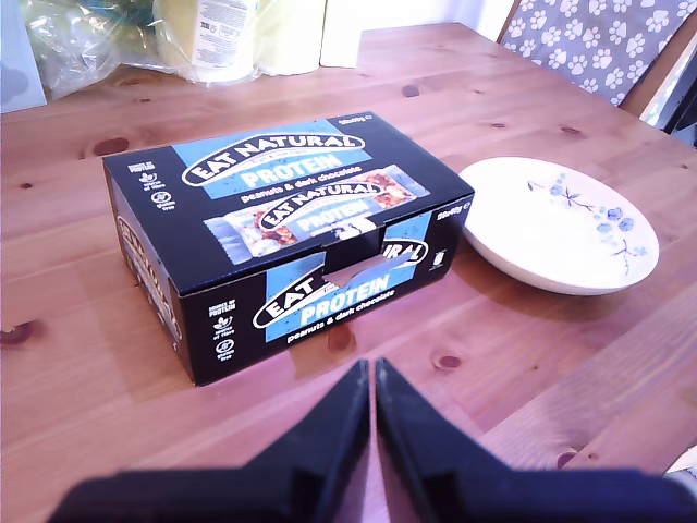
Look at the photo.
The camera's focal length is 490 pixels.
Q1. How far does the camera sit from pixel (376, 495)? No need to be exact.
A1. ~29 cm.

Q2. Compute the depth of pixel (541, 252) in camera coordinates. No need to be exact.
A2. ~47 cm.

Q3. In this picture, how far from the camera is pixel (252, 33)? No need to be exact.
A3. ~61 cm.

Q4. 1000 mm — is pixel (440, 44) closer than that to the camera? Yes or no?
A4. Yes.

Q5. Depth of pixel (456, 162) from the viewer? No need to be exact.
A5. ~58 cm.

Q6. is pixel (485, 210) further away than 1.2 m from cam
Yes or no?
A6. No.

